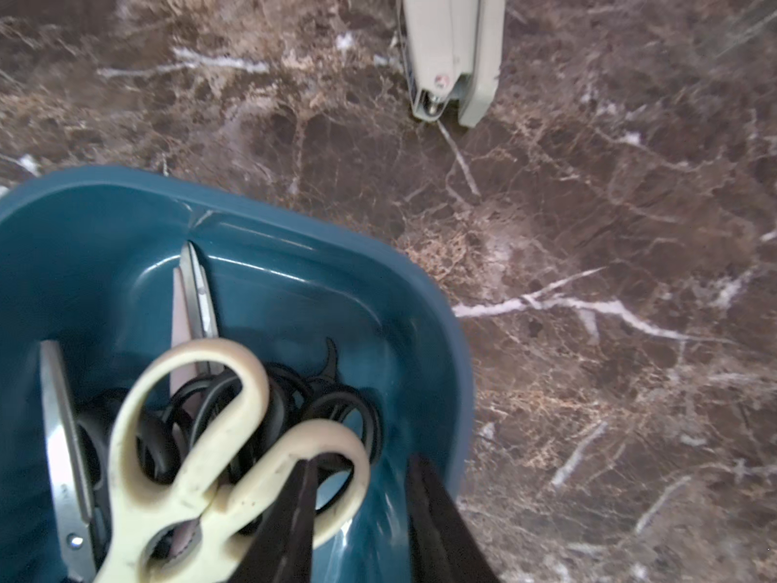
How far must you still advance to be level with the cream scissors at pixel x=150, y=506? 0.3 inches
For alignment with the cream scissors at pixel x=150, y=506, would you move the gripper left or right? Left
